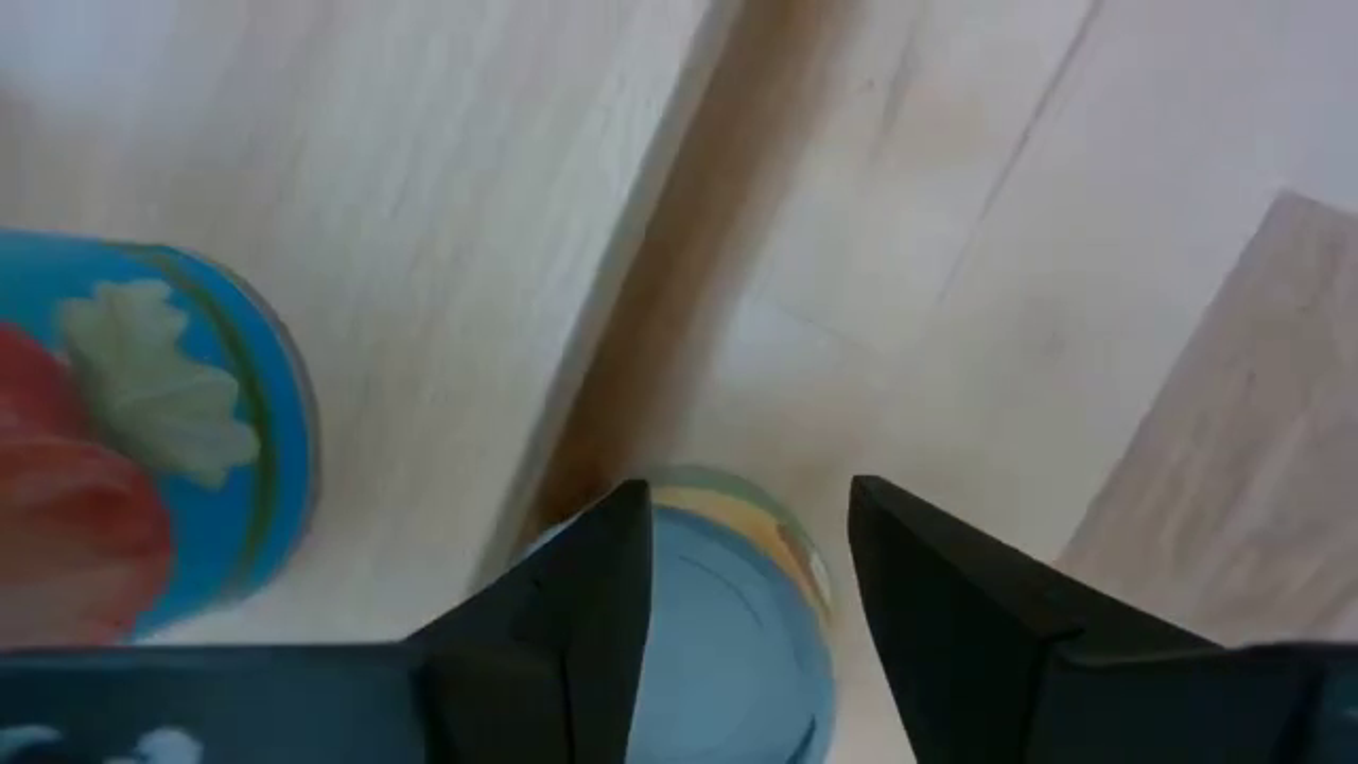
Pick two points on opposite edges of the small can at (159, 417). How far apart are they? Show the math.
Real size ≈ 5.9 cm
Opposite edges: (159, 247), (159, 627)
Size in the image = 627 - 247 = 380 px
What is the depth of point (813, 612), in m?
0.120
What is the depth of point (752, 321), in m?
0.146
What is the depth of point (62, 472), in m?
0.076
